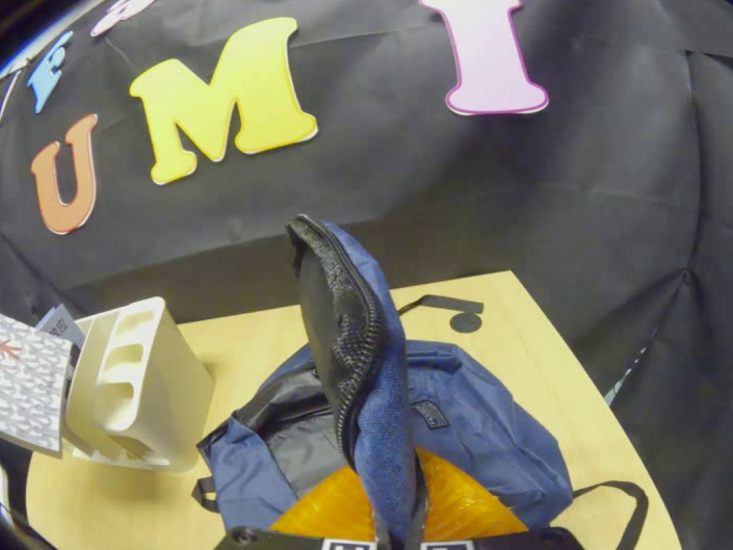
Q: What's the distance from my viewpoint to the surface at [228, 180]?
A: I'd say 60.1 cm.
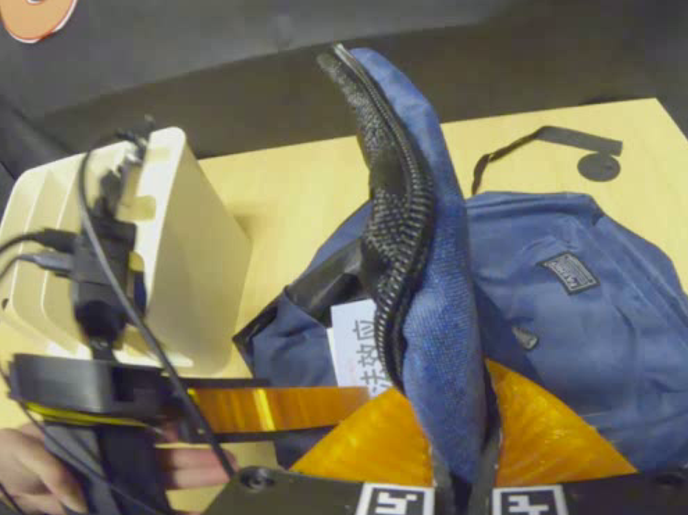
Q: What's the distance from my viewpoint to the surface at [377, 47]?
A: I'd say 56.0 cm.
